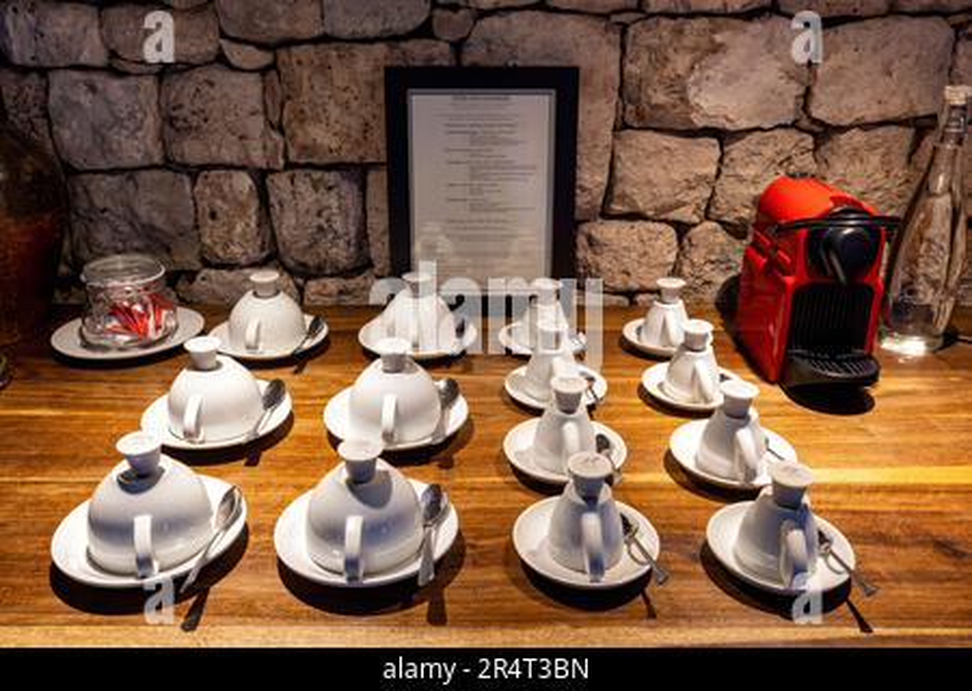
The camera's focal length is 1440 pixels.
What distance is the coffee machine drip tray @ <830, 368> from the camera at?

~154cm

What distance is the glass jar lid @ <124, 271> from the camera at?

~173cm

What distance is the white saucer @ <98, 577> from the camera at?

~123cm

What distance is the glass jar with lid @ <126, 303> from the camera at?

~167cm

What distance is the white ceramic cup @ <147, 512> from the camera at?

~124cm

